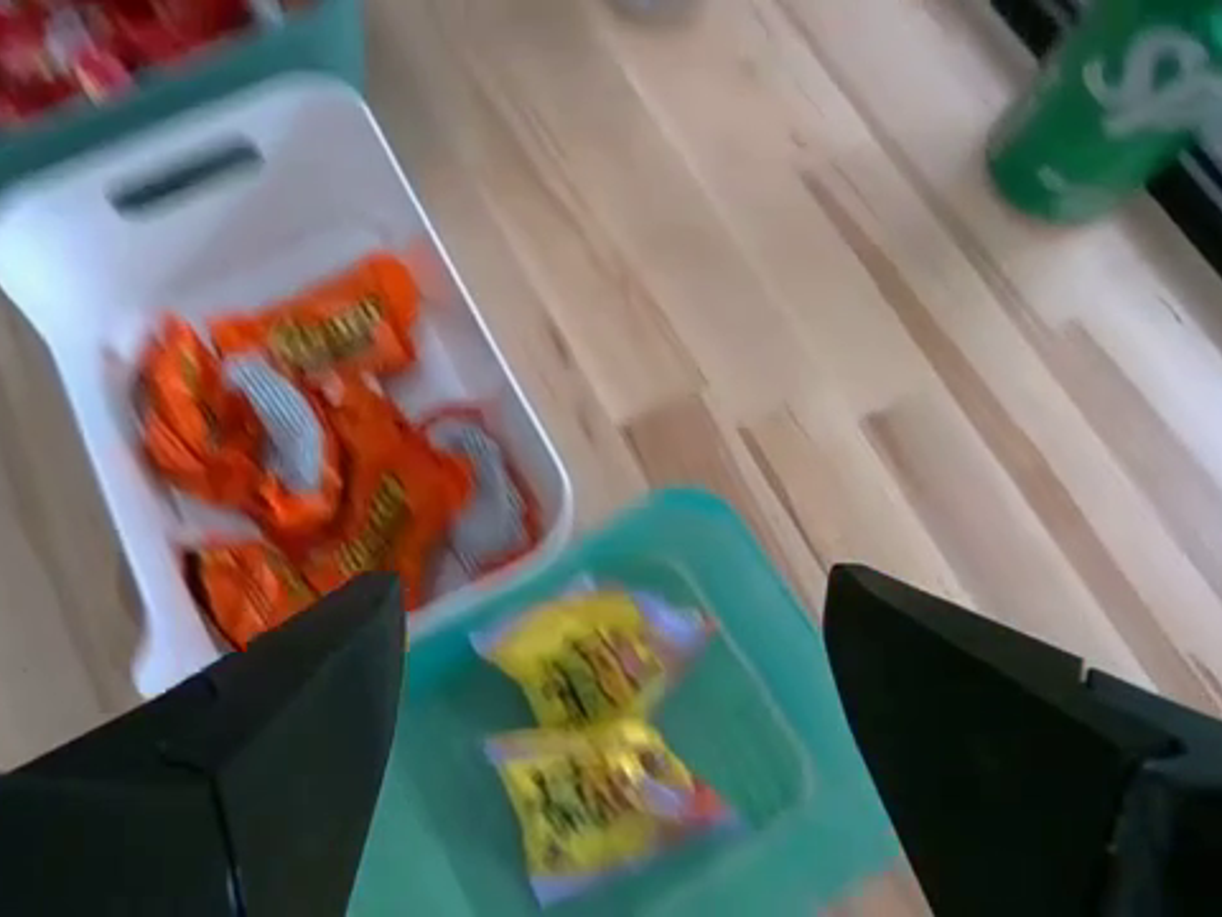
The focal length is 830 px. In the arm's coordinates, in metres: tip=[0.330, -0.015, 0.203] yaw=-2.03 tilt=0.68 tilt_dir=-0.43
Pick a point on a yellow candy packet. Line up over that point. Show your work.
Yellow candy packet: at (609, 798)
Spot straight below the gripper: (592, 682)
Gap right in the image ≈ 0.005 m
Gap up in the image ≈ -0.038 m
Image right, in the arm's axes = (cos(yaw), sin(yaw)) = (cos(-2.03), sin(-2.03)) = (-0.443, -0.896)
Image up, in the arm's axes = (-sin(yaw), cos(yaw)) = (0.896, -0.443)
Move = gap right * image right + gap up * image up = 0.005 * (-0.443, -0.896) + (-0.038) * (0.896, -0.443) = (-0.036, 0.012) m
Goal = tip + move = (0.330, -0.015) + (-0.036, 0.012) = (0.294, -0.003) m
Distance to move = sqrt((-0.036)^2 + 0.012^2) = 0.038 m
Lined up already (within 0.02 m)? 0.038 >= 0.02, so no
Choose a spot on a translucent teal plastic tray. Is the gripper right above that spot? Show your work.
Translucent teal plastic tray: at (749, 717)
Spot straight below the gripper: (592, 682)
Gap right in the image ≈ 0.060 m
Gap up in the image ≈ -0.011 m
Image right, in the arm's axes = (cos(yaw), sin(yaw)) = (cos(-2.03), sin(-2.03)) = (-0.443, -0.896)
Image up, in the arm's axes = (-sin(yaw), cos(yaw)) = (0.896, -0.443)
Move = gap right * image right + gap up * image up = 0.060 * (-0.443, -0.896) + (-0.011) * (0.896, -0.443) = (-0.036, -0.049) m
Goal = tip + move = (0.330, -0.015) + (-0.036, -0.049) = (0.294, -0.064) m
Distance to move = sqrt((-0.036)^2 + (-0.049)^2) = 0.061 m
Lined up (within 0.02 m)? 0.061 >= 0.02, so no
